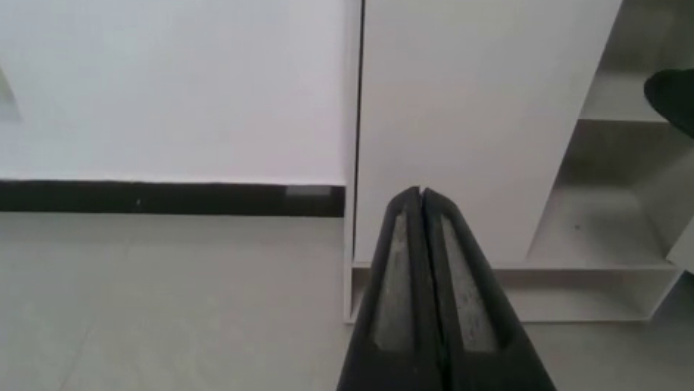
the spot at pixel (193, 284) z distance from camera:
86.1 centimeters
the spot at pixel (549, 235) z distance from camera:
78.7 centimeters
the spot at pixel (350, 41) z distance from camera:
50.6 centimeters
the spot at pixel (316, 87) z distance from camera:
85.4 centimeters
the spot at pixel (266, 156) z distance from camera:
93.2 centimeters
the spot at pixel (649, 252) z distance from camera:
76.7 centimeters
